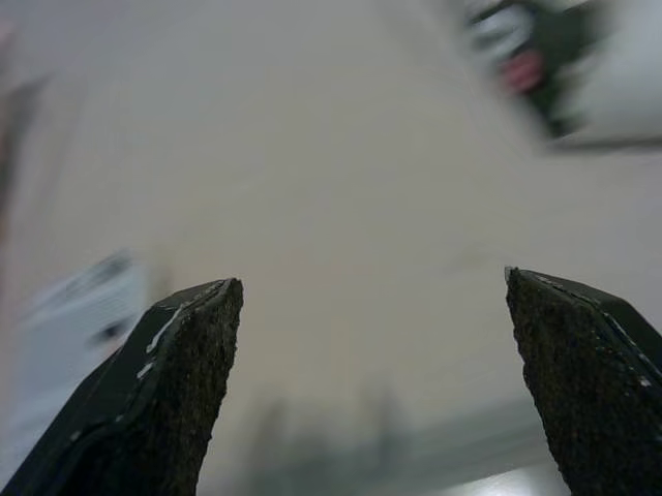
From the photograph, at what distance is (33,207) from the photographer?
1.401 ft

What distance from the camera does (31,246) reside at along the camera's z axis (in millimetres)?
402

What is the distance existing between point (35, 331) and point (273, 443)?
220 millimetres

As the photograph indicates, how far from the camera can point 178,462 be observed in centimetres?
6.9

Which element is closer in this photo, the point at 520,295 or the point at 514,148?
the point at 520,295

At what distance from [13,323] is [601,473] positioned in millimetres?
432

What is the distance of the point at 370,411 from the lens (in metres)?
0.30

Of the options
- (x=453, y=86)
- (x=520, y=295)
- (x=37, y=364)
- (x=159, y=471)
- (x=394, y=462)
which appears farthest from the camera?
(x=453, y=86)

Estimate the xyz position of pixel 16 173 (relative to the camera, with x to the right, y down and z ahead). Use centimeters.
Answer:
(-34.9, -8.2, 45.6)

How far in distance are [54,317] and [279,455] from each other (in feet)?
0.71

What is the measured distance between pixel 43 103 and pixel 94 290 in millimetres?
324

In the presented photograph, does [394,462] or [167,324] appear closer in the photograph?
[167,324]

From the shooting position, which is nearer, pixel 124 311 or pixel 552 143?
pixel 124 311

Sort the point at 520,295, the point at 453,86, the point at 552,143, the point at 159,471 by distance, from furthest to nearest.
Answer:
1. the point at 453,86
2. the point at 552,143
3. the point at 520,295
4. the point at 159,471

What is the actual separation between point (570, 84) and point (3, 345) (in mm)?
534

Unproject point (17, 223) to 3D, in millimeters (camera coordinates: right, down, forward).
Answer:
(-319, -24, 419)

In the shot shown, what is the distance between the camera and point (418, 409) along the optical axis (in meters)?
0.30

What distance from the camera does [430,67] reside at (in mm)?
452

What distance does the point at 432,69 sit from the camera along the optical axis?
449 millimetres

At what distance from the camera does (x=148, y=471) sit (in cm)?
6.0

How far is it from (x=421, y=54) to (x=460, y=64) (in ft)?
0.15

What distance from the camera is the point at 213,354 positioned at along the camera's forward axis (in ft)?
0.29

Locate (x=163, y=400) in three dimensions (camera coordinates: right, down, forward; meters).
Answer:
(-0.026, 0.023, 0.064)
